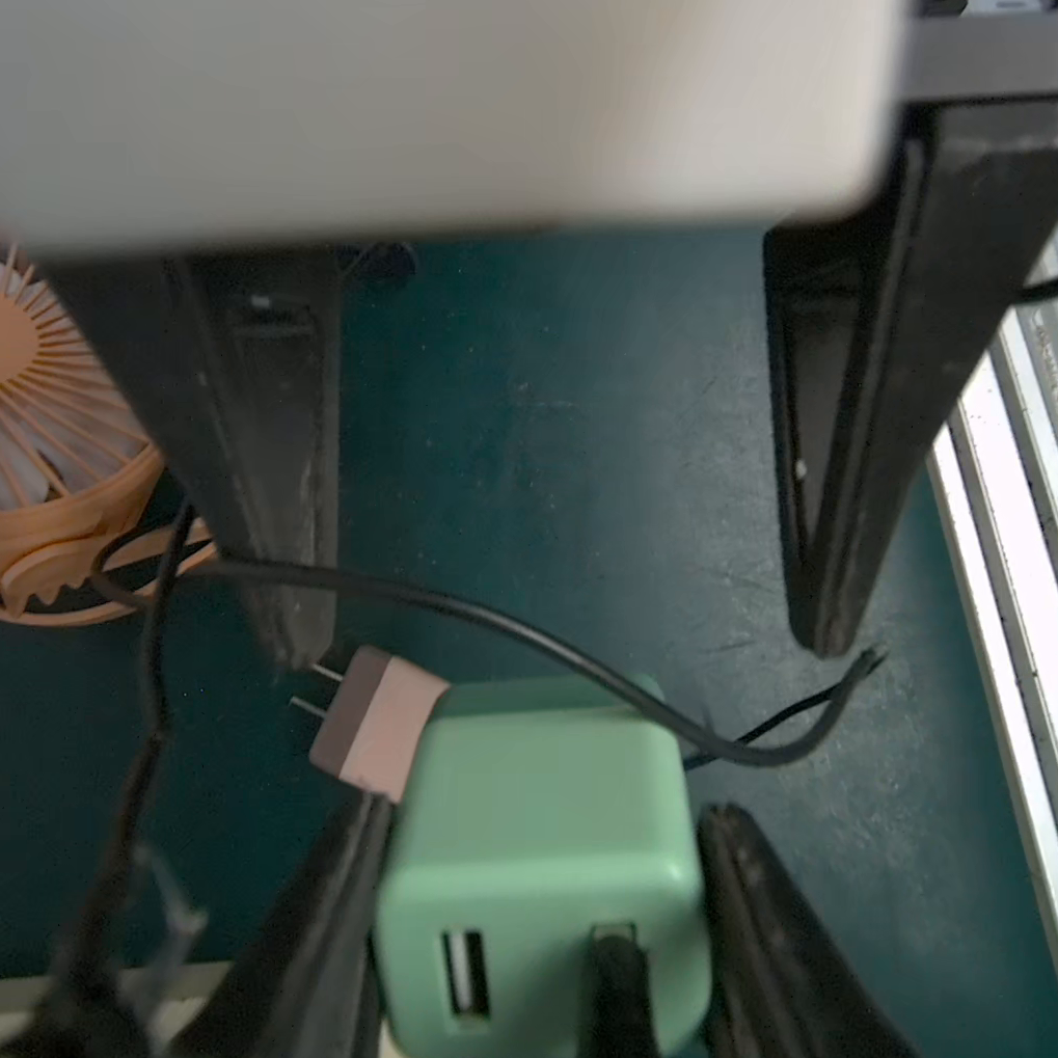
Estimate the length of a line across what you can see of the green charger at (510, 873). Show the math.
Actual size ≈ 3.6 cm
Opposite edges: (381, 884), (697, 858)
Size in pixels = sqrt((697 - 381)^2 + (884 - 858)^2) = 317 px
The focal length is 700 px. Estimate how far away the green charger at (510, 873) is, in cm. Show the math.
Distance from the camera = focal length * actual size / size in pixels = 700 * 3.6 / 317 = 7.9 cm
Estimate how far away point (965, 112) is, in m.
0.075
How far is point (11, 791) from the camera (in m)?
0.251
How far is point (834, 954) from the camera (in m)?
0.067
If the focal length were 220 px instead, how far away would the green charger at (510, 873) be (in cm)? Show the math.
Distance from the camera = focal length * actual size / size in pixels = 220 * 3.6 / 317 = 2.5 cm
